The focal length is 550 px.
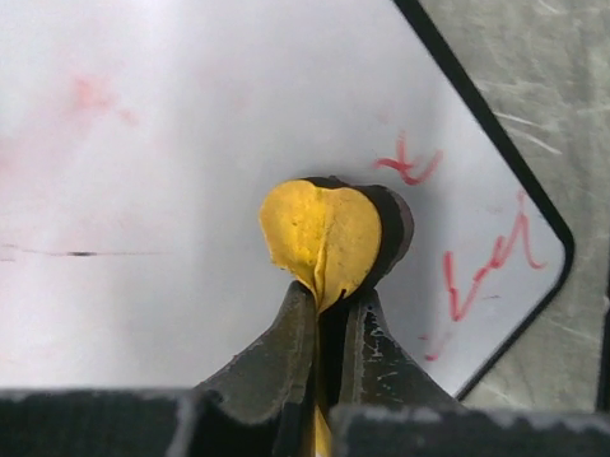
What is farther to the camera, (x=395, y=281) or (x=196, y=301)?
(x=395, y=281)

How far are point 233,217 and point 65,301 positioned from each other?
43 millimetres

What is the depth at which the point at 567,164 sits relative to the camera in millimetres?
220

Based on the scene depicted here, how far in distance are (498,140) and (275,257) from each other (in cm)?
8.1

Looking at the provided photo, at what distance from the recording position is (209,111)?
12.8 cm

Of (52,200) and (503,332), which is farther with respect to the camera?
(503,332)

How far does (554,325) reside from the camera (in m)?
0.209

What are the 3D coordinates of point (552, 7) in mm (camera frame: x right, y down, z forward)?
(111, -99, 235)

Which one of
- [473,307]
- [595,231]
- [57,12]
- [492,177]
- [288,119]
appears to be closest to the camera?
[57,12]

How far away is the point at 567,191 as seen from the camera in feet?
0.714

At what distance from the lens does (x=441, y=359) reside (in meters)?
0.196

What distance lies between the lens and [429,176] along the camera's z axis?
0.522 ft

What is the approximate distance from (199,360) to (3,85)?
83mm

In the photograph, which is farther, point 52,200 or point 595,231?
point 595,231

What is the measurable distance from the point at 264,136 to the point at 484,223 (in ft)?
0.269

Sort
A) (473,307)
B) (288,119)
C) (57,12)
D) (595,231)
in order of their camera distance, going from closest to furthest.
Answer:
1. (57,12)
2. (288,119)
3. (473,307)
4. (595,231)

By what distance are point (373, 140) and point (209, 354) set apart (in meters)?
0.075

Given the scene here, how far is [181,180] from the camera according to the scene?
13.2 centimetres

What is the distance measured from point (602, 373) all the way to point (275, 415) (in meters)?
0.182

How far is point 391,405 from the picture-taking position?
72mm

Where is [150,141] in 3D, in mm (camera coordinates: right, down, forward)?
(-34, -19, 126)

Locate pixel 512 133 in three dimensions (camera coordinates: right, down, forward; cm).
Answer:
(9.0, -4.1, 22.9)

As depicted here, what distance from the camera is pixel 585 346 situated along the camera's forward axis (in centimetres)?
20.4
